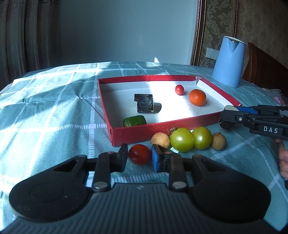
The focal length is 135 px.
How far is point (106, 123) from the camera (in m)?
0.19
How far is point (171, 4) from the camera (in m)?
0.82
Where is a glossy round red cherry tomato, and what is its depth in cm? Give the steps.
Location: (139, 154)
Endpoints: (139, 144), (139, 165)
Size in pixels = 165 - 144 = 21 px
Real size ≈ 2.4 cm
Depth = focal length * real size / size in pixels = 135 * 2.4 / 21 = 15.4 cm
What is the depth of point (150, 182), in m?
0.14
